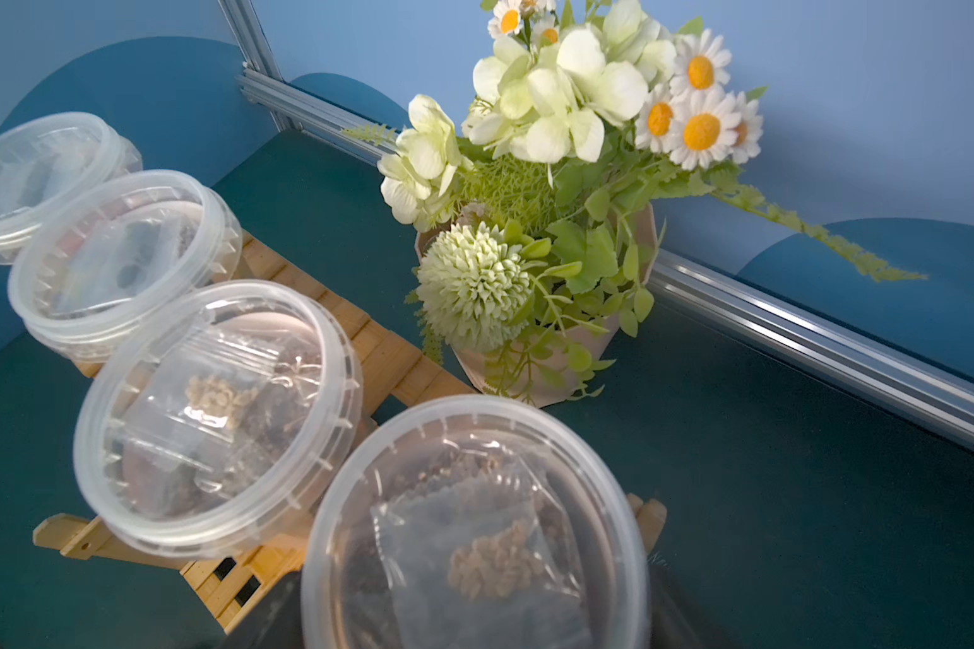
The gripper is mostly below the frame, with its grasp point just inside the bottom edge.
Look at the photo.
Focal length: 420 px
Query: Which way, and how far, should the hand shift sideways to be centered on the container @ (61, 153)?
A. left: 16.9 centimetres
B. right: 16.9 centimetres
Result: A.
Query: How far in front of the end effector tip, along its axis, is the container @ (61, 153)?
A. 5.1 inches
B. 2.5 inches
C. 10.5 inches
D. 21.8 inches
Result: A.
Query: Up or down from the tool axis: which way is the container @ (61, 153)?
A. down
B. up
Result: B.
